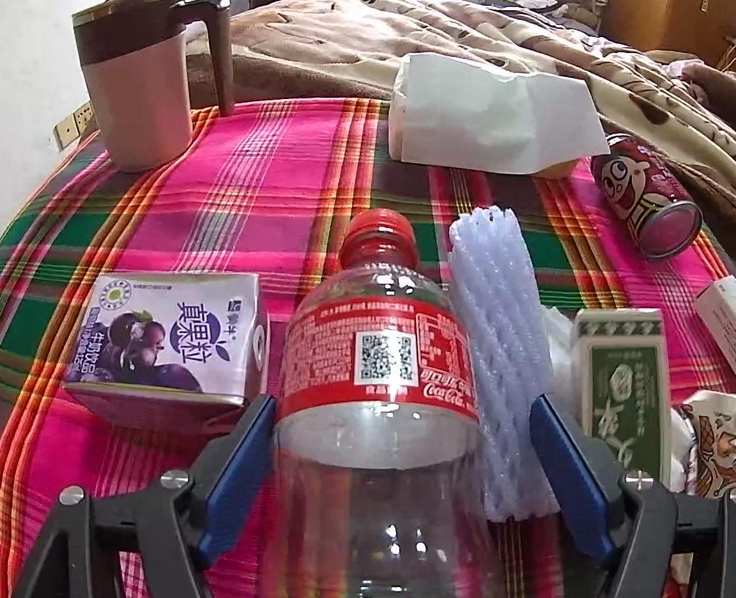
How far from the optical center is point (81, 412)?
13.3cm

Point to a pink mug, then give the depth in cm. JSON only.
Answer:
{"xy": [137, 73], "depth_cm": 19.6}

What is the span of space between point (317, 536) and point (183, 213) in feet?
0.660

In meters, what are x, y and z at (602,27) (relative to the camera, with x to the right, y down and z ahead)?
(1.428, -1.731, 1.708)

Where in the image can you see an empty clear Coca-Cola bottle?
(379, 367)

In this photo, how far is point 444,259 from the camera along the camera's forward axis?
0.197 meters

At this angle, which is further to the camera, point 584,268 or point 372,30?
point 372,30

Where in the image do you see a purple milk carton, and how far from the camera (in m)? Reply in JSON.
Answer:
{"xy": [168, 341], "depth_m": 0.118}

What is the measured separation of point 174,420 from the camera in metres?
0.121

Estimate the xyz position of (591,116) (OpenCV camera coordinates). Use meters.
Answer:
(0.130, -0.109, 0.187)

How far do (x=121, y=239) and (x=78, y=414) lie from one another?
110 millimetres

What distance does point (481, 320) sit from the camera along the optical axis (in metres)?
0.122

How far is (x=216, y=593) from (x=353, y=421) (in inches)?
3.42

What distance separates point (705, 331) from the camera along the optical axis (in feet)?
0.553

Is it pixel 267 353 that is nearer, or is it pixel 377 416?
pixel 377 416

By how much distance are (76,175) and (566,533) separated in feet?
1.270

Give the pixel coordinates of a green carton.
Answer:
(622, 373)

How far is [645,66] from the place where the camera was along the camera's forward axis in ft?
2.422

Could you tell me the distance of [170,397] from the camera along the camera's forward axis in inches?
4.22

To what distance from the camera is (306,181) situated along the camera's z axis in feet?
0.775

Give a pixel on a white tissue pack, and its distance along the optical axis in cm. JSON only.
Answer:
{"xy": [488, 117], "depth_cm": 21.7}
